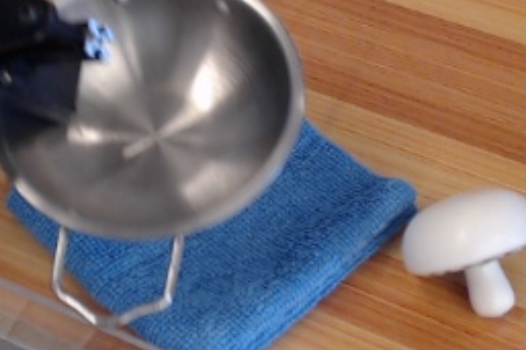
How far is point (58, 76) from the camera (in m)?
0.389
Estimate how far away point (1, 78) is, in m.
0.359
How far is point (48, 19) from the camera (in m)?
0.332
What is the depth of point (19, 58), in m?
0.363
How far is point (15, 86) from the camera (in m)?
0.363
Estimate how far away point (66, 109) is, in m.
0.389
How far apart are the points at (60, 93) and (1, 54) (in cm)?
2.6
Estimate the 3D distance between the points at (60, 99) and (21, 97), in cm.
1.2
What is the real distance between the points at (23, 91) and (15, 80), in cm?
0.6
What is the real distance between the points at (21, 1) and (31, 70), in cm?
3.3
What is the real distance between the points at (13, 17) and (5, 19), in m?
0.003
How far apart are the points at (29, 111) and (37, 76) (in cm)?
4.2
